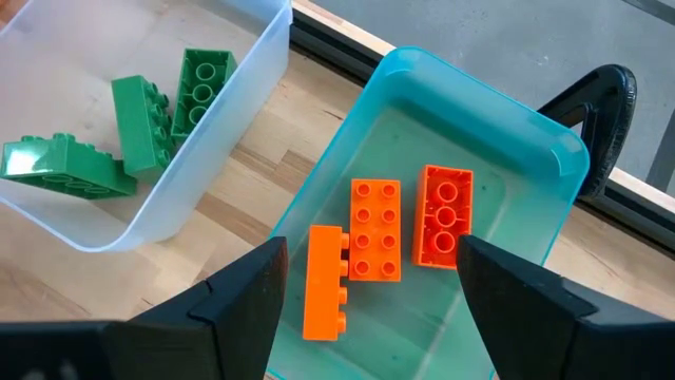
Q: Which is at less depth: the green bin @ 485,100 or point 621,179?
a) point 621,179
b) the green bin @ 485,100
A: b
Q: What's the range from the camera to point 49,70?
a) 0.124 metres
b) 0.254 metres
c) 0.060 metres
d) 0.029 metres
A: b
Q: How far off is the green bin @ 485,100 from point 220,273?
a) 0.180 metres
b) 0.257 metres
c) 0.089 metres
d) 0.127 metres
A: a
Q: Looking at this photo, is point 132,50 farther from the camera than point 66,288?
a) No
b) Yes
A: b
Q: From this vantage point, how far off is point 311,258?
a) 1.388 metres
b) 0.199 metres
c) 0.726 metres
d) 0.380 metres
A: b
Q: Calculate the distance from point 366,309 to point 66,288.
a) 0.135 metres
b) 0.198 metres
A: b
